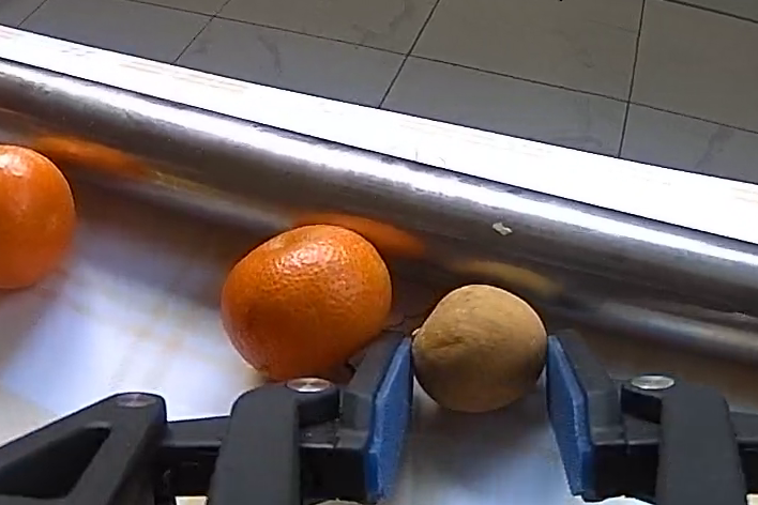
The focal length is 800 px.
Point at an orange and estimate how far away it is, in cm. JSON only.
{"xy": [308, 297], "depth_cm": 14.7}
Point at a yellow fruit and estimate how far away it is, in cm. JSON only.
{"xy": [481, 341], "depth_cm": 12.9}
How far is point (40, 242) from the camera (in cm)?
16.3
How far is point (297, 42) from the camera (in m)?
1.048
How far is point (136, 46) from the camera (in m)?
1.021
